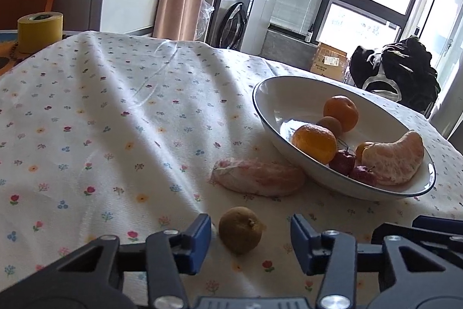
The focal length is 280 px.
Operator: Which horizontal direction in the image must a gripper holding the kiwi near <241, 229> go to deliver it to the small dark red fruit near <362, 172>, right or left?
Robot: Right
Operator: Flicking between left and right images of a stereo camera here, which would appear to jump more: the small dark red fruit near <362, 172> or the kiwi near <241, 229>?
Robot: The kiwi
Operator: Towing the kiwi near <241, 229> and the small dark red fruit near <362, 172> away from the lens together, is the small dark red fruit near <362, 172> the trailing one?
Robot: No
Operator: Is the brownish-yellow round fruit near <313, 140> closer to the right or left edge of the photo?
Robot: Right
Operator: Counting sideways only, which of the kiwi near <241, 229> or the brownish-yellow round fruit near <313, 140> sits farther from the left side of the frame?
Robot: The brownish-yellow round fruit
Operator: Sorting the image centre and the small dark red fruit near <362, 172> by x descending, which comes first, the centre or the object?
Robot: The object
